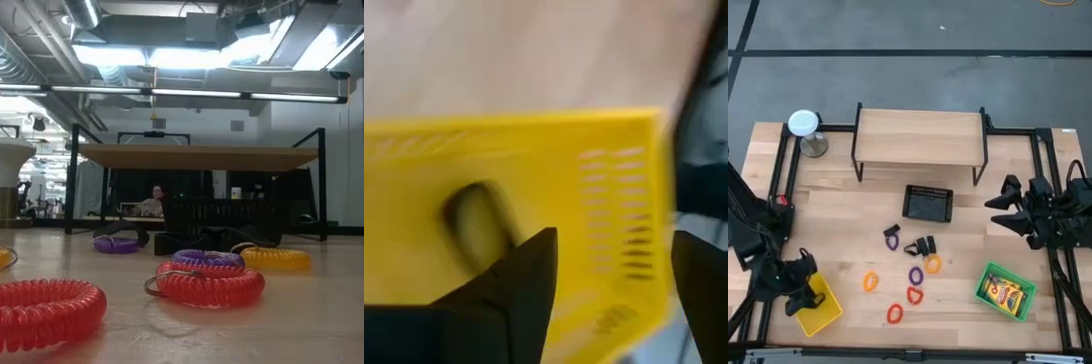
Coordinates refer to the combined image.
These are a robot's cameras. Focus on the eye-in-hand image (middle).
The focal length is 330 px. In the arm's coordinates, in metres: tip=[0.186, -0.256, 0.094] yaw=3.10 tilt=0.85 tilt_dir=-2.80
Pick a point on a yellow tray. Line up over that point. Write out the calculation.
Yellow tray: pixel (544, 192)
Where the gripper would land: (493, 218)
Offset right in the picture ≈ 0.032 m
Offset up in the picture ≈ 0.011 m
Picture right, in the arm's axes = (cos(yaw), sin(yaw)) = (cos(3.10), sin(3.10)) = (-0.999, 0.042)
Picture up, in the arm's axes = (-sin(yaw), cos(yaw)) = (-0.042, -0.999)
Move = offset right × picture right + offset up × picture up = 0.032 × (-0.999, 0.042) + 0.011 × (-0.042, -0.999) = (-0.032, -0.010) m
New position = tip + move = (0.186, -0.256) + (-0.032, -0.010) = (0.154, -0.266) m
Length of the move = √((-0.032)² + (-0.010)²) = 0.034 m
Lined up before the move (within 0.02 m)? 0.034 ≥ 0.02, so no
